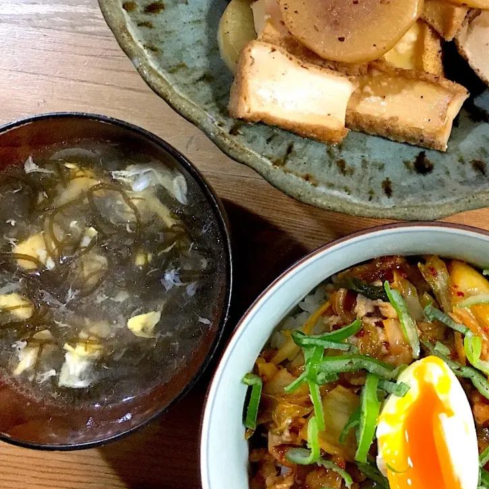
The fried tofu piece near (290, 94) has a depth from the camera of 31.0 cm.
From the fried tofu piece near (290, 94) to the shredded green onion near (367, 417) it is 11.3 cm.
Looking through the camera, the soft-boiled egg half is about 29.5 cm away.
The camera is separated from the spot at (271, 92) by 30.7 cm.
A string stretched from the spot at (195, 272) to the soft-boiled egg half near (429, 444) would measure 10.4 cm.
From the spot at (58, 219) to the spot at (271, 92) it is 9.7 cm.
